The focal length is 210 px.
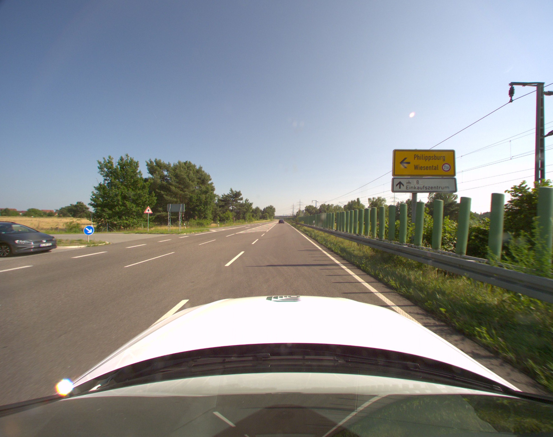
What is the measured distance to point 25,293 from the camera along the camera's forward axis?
14.8 ft

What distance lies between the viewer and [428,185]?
23.1 ft

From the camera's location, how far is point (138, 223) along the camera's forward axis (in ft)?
103

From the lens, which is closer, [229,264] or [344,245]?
[229,264]

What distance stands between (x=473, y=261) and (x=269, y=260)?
550 cm

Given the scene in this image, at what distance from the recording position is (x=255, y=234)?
66.8 ft

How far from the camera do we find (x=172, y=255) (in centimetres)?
916

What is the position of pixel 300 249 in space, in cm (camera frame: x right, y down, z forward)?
(103, 159, 1035)

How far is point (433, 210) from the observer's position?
5.07m

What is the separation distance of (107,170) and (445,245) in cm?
3871

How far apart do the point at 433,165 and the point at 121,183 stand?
36.7m

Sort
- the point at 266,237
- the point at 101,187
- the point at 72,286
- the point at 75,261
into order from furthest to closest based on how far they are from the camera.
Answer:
the point at 101,187 → the point at 266,237 → the point at 75,261 → the point at 72,286

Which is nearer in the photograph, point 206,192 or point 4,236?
point 4,236

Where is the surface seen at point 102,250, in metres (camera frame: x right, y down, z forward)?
(-9.51, 1.76, 11.05)

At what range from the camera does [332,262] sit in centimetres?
719

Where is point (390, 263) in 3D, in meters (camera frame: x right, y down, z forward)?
(3.36, 1.40, 6.31)

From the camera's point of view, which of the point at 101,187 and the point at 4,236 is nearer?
the point at 4,236

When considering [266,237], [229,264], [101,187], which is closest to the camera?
[229,264]

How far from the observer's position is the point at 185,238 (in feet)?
58.5

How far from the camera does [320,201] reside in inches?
2963

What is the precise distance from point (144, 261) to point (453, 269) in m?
9.35

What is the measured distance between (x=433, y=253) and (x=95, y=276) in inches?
358

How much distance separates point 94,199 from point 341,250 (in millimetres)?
33105
